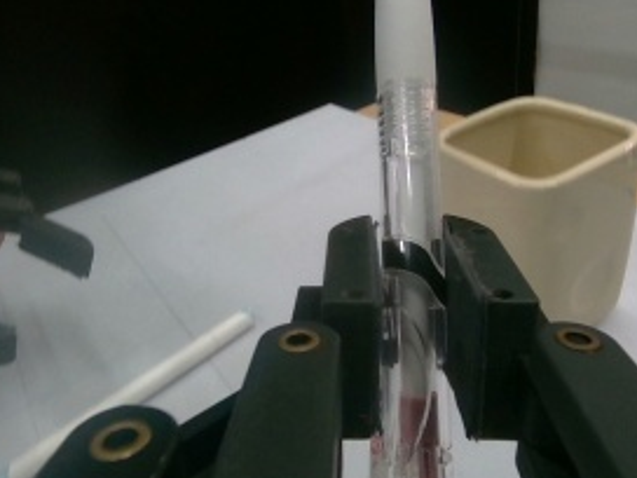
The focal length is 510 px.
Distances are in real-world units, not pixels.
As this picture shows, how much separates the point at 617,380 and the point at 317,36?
1.319m

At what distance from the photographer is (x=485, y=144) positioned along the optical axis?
0.272 m

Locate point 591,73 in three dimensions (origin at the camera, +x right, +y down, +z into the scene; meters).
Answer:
(0.885, -0.536, 1.567)

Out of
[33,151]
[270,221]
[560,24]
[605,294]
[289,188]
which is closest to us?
[605,294]

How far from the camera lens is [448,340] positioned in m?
0.086

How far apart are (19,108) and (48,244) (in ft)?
2.407

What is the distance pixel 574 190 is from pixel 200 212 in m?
0.328

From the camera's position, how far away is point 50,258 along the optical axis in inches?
11.52

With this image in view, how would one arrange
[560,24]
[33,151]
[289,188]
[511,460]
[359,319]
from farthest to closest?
1. [560,24]
2. [33,151]
3. [289,188]
4. [511,460]
5. [359,319]

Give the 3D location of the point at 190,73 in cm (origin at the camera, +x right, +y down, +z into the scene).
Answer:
(-26.2, -34.3, 107.5)

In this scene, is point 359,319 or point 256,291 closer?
point 359,319

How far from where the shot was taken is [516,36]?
4.842 ft

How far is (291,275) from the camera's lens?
357mm

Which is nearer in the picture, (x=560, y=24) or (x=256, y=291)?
(x=256, y=291)

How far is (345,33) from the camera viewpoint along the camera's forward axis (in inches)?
52.44

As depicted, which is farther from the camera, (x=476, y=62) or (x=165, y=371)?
(x=476, y=62)

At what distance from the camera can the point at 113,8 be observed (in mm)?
935

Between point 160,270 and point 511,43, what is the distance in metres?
1.419

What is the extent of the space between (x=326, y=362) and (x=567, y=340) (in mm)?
34

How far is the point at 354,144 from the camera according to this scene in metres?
0.522

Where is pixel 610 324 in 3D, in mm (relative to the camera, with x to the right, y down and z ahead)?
(158, 47, 264)

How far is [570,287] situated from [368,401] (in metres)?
0.187

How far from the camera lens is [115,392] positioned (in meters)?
0.295
